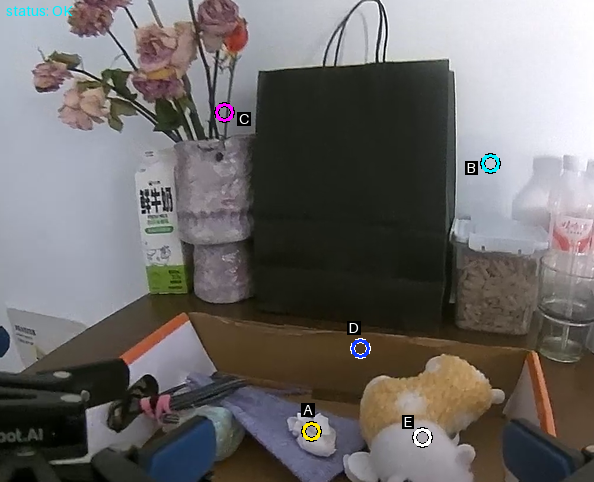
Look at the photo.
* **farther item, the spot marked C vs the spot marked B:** spot marked C
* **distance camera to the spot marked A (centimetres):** 30.5
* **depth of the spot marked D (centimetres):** 37.2
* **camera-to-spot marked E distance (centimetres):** 25.7
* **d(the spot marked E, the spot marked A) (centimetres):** 8.8
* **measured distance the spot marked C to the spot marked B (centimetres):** 39.4
